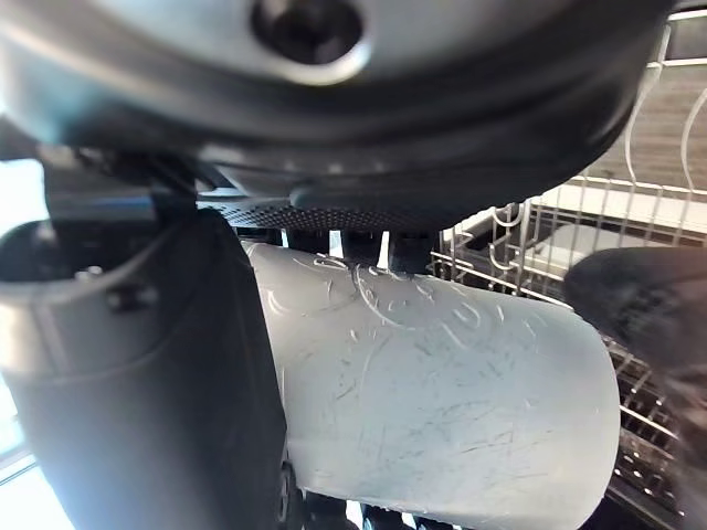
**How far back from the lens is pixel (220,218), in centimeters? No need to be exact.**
6 centimeters.

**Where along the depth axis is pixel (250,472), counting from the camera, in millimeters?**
68 millimeters.

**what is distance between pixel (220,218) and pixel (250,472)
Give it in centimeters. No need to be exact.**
5 centimeters.

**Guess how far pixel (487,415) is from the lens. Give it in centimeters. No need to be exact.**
9 centimeters.

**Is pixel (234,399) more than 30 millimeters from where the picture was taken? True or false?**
True.

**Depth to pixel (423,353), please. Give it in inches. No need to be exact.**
3 inches.

